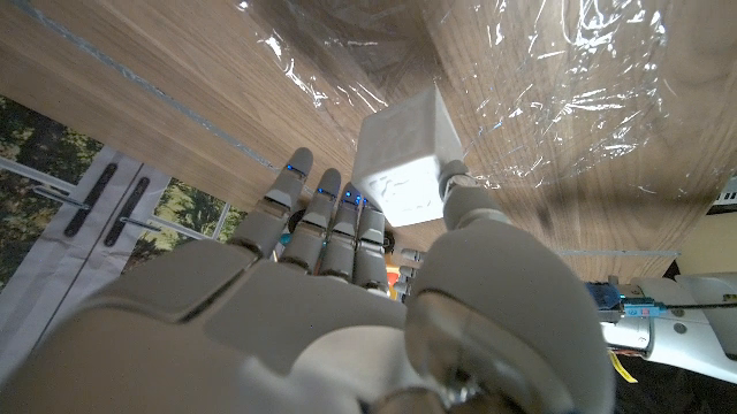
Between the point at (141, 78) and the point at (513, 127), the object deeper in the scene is the point at (141, 78).
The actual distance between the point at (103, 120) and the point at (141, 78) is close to 16.6 cm.
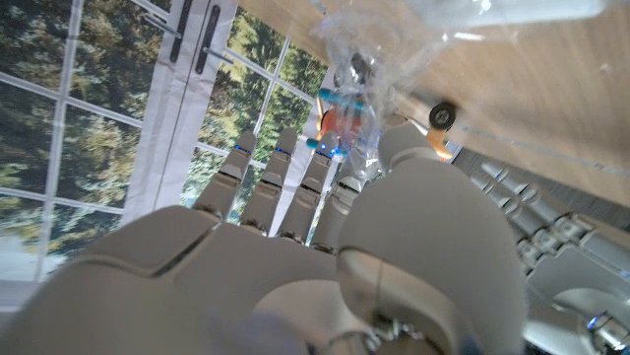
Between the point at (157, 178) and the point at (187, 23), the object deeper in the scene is the point at (157, 178).
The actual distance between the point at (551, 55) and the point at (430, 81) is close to 16.2 cm.
